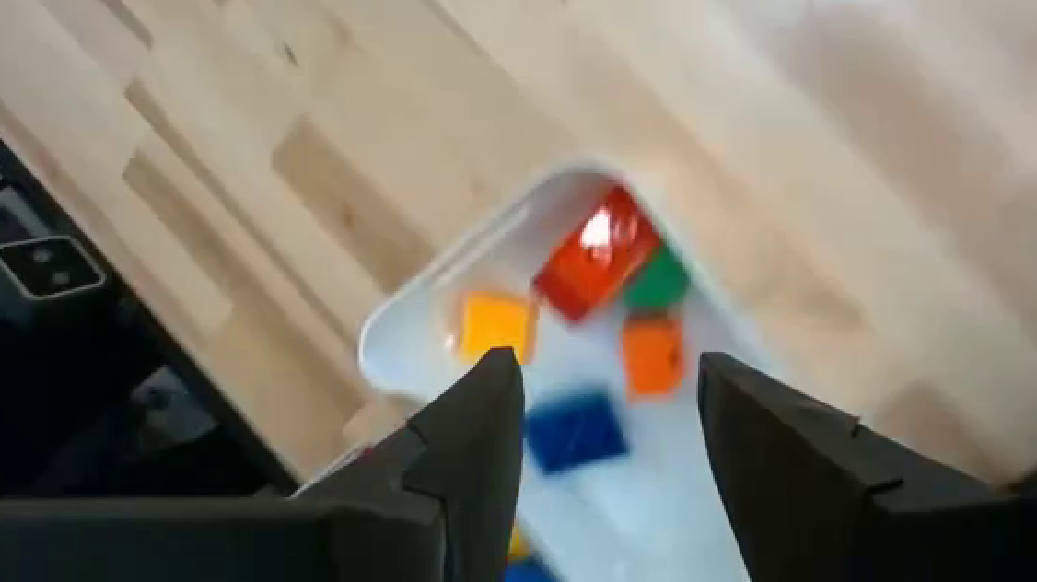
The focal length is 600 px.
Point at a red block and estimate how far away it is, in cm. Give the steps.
Pixel: (588, 269)
Edges: (572, 232), (625, 281)
Span in pixels = √((625 − 572)² + (281 − 232)²) = 72 px
Actual span ≈ 3.2 cm
Depth = focal length × actual span / span in pixels = 600 × 3.2 / 72 = 26.7 cm
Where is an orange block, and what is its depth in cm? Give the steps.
Pixel: (652, 341)
Edges: (652, 317), (652, 396)
Span in pixels = 396 − 317 = 79 px
Actual span ≈ 3.5 cm
Depth = focal length × actual span / span in pixels = 600 × 3.5 / 79 = 26.6 cm
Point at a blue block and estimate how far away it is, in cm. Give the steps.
Pixel: (571, 426)
Edges: (565, 400), (582, 462)
Span in pixels = √((582 − 565)² + (462 − 400)²) = 64 px
Actual span ≈ 3.1 cm
Depth = focal length × actual span / span in pixels = 600 × 3.1 / 64 = 29.1 cm
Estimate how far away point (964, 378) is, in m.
0.260
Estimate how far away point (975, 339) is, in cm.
25.6
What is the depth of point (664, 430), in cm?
30.1
